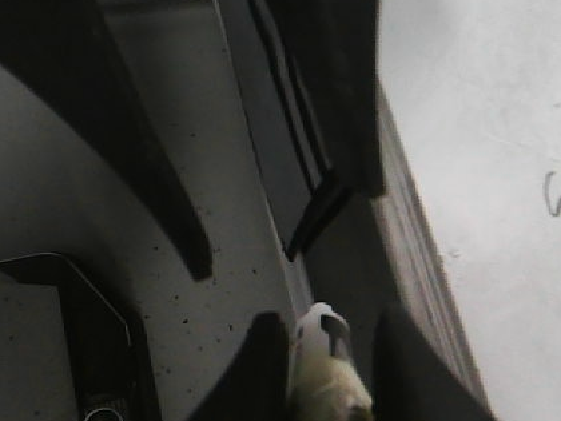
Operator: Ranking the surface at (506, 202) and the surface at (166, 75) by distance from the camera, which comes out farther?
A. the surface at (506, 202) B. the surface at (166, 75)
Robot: B
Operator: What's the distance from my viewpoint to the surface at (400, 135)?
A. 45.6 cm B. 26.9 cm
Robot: B
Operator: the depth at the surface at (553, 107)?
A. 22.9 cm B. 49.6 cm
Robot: A
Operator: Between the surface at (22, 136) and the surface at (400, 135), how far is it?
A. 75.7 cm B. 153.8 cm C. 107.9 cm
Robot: C
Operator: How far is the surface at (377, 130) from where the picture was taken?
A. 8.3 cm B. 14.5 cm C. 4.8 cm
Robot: B
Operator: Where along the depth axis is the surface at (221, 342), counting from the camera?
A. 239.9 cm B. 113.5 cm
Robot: B
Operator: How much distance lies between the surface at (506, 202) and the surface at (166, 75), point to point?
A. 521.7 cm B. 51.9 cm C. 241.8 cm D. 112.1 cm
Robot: D
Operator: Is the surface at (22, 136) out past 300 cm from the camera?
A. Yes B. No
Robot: B
